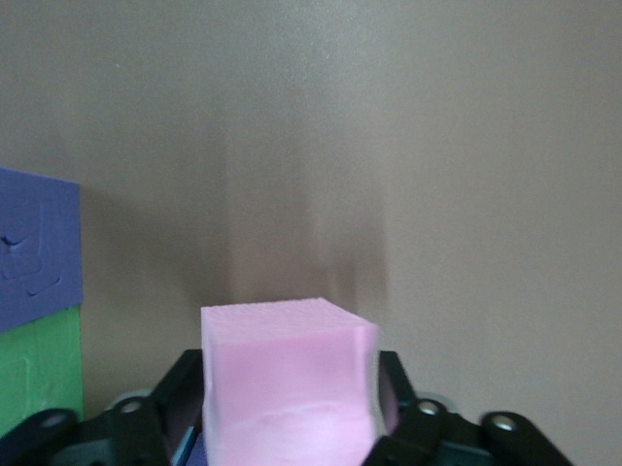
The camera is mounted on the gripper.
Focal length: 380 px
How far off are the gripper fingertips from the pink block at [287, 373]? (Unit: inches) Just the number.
0.9
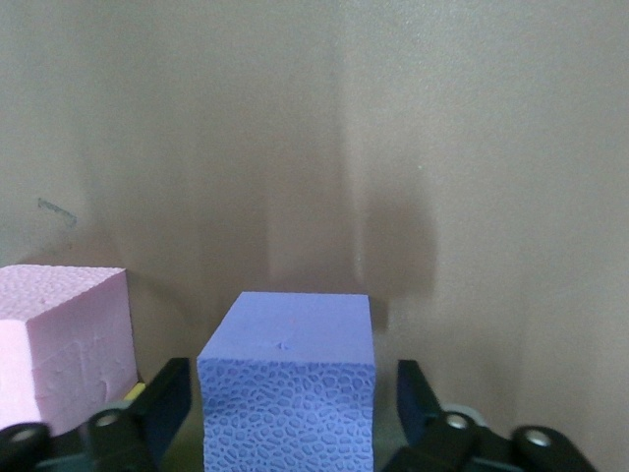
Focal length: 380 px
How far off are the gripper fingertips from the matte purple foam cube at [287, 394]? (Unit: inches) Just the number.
1.7
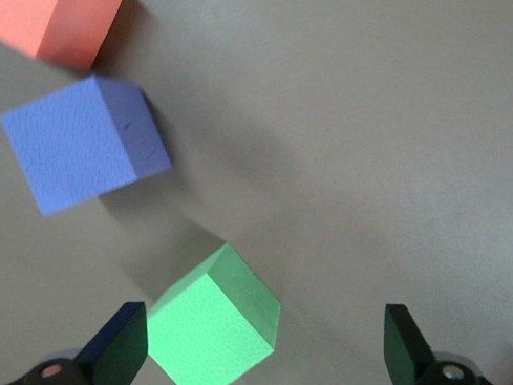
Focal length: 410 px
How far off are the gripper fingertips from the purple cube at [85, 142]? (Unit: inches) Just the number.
5.6
